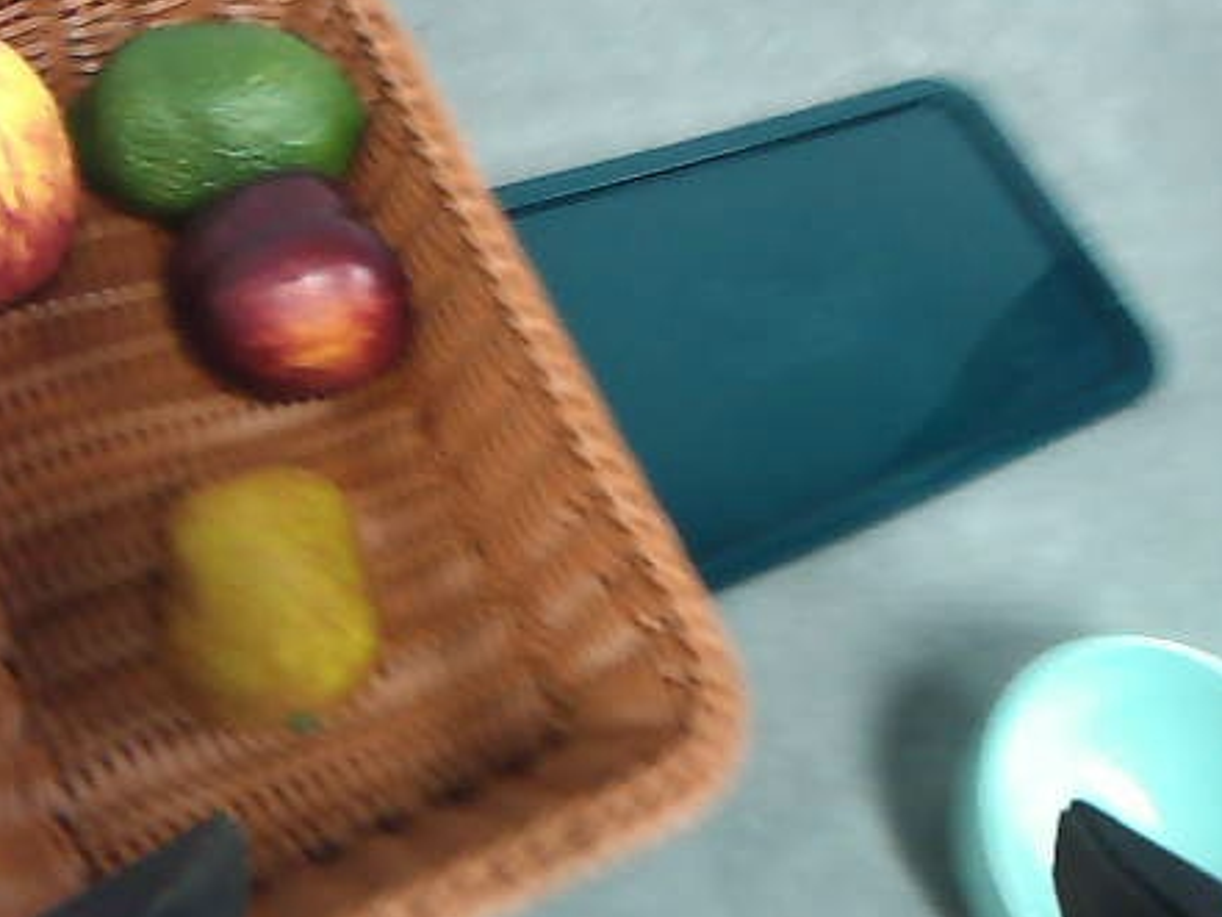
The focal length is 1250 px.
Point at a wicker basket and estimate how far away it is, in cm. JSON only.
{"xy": [608, 597], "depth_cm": 34.6}
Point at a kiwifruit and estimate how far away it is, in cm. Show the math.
Location: (270, 597)
Edge pixels: (235, 476), (300, 729)
Size in pixels = sqrt((300 - 235)**2 + (729 - 476)**2) = 261 px
Real size ~ 6.6 cm
Distance = focal length * real size / size in pixels = 1250 * 6.6 / 261 = 31.6 cm
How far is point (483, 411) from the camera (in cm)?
36.8
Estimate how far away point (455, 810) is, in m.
0.335
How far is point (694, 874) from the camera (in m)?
0.367
